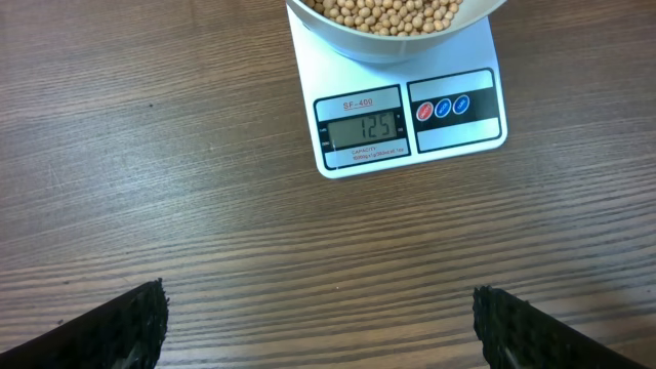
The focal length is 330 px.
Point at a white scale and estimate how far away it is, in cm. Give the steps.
Pixel: (406, 113)
Edge pixels: (304, 95), (496, 59)
Size in pixels = sqrt((496 - 304)^2 + (95 - 59)^2) = 195 px
True size: about 15.1 cm
Depth = focal length * true size / size in pixels = 330 * 15.1 / 195 = 25.6 cm
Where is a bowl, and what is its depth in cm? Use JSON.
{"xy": [367, 47], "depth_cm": 19.2}
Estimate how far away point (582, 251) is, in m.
0.27
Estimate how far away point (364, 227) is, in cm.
27.3
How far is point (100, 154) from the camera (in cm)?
27.8
